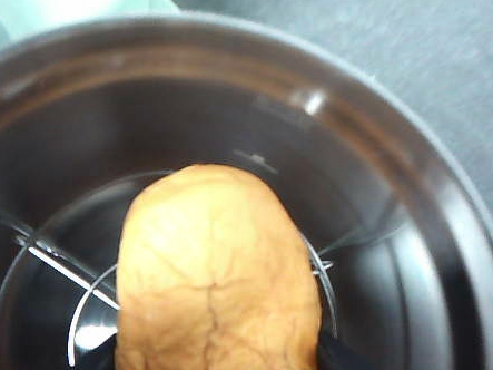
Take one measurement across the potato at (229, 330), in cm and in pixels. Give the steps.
Real size ≈ 4.2 cm
Edge pixels: (118, 330), (318, 330)
Apparent size = 318 - 118 = 200 px
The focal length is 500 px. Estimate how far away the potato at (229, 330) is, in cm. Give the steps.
Depth = focal length × real size / apparent size = 500 × 4.2 / 200 = 10.5 cm
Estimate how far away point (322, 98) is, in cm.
11.7
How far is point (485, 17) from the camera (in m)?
0.279
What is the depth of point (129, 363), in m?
0.100
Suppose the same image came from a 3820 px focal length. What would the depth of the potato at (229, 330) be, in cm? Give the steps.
Depth = focal length × real size / apparent size = 3820 × 4.2 / 200 = 80.2 cm
